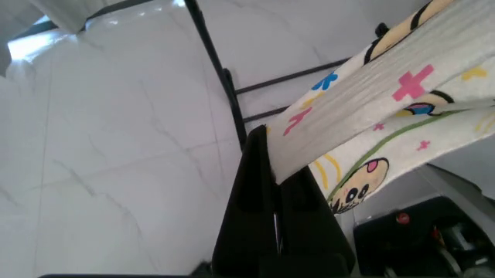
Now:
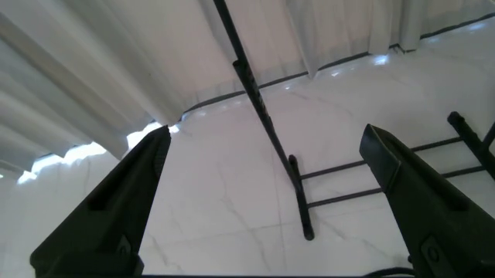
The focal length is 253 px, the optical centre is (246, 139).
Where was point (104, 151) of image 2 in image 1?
out of view
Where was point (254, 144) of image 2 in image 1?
[183, 57]
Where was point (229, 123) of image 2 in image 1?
[150, 33]
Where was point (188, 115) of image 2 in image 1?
[94, 23]
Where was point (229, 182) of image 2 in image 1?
[156, 102]
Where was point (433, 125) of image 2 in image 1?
[362, 37]
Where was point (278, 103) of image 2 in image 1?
[208, 10]
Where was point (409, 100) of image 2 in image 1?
[343, 10]
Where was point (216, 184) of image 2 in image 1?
[141, 104]
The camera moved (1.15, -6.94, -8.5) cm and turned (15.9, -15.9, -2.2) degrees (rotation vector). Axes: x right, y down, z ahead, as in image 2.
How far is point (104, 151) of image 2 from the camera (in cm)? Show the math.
Match in image 1: out of view, so can't triangulate
Estimated depth ≈ 176.9 cm
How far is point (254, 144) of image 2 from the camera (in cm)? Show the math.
Match in image 1: (183, 57)
Lens distortion: small
With the camera's turn undone = (183, 57) rotated by (-15.9, 15.9, 2.2) degrees = (258, 131)
Disparity in y = 131 − 144 = -13 px
Pixels from centre = 131 − 139 = -8 px
Depth = (focal length × move down − pixels from centre × move ahead) ÷ disparity = (253 × (-6.94) − (-8) × (-8.5)) ÷ (-13) = (-1755.82 − 68) ÷ (-13) = -1823.82 ÷ (-13) = 140.3 cm
